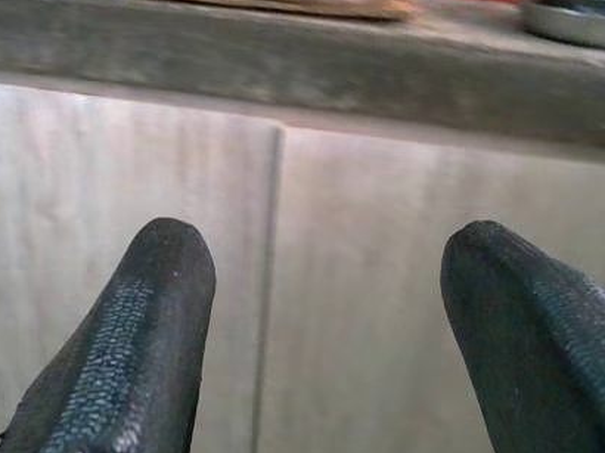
**So how far away from us is pixel column 508, row 36 in this picture?**
565 mm.

**Given 400 mm, is pixel column 579, row 124 nearer the camera than that? Answer yes or no.**
No.

**What's the 3D distance pixel column 579, row 124 to pixel column 474, row 238?**
495 mm.

**From this vantage point, how far off is pixel column 474, row 238?**
97 mm.

**Which is nearer to us in this shot, pixel column 115, row 96 or pixel column 326, row 303?**
Pixel column 115, row 96.

**how far away is pixel column 477, row 335 from the camera in this shot**
94 mm.

